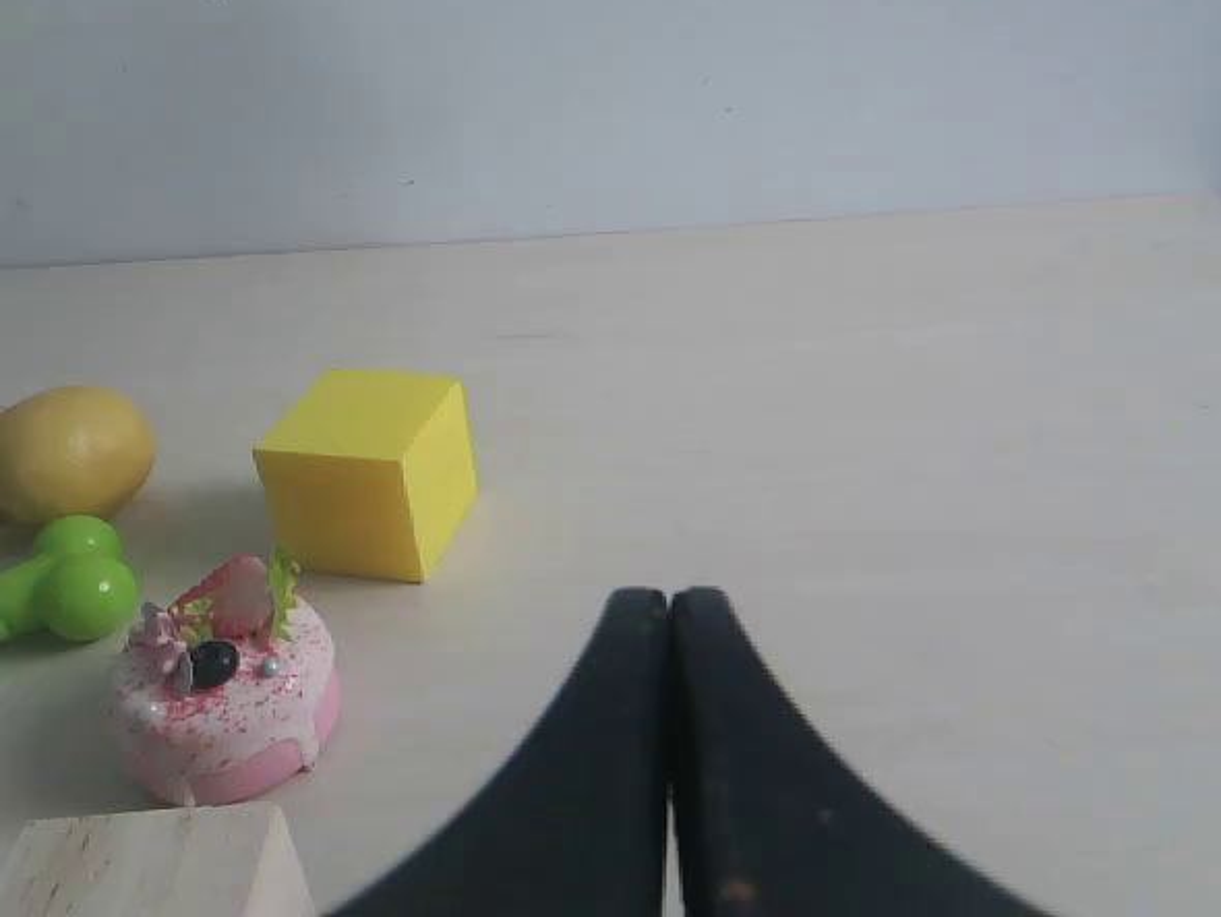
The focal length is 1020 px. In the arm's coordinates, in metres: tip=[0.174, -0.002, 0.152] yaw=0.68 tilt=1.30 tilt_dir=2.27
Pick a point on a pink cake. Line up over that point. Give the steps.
Pink cake: pixel (226, 702)
Going straight down, the gripper lands: below the image
Offset right in the image ≈ -0.132 m
Offset up in the image ≈ 0.110 m
Image right, in the arm's axes = (cos(yaw), sin(yaw)) = (cos(0.68), sin(0.68)) = (0.778, 0.629)
Image up, in the arm's axes = (-sin(yaw), cos(yaw)) = (-0.629, 0.778)
Move = offset right × image right + offset up × image up = -0.132 × (0.778, 0.629) + 0.110 × (-0.629, 0.778) = (-0.172, 0.003) m
Target = tip + move = (0.174, -0.002) + (-0.172, 0.003) = (0.002, 0.001) m
Distance to move = √((-0.172)² + 0.003²) = 0.172 m
Already lined up (within 0.02 m)? 0.172 ≥ 0.02, so no
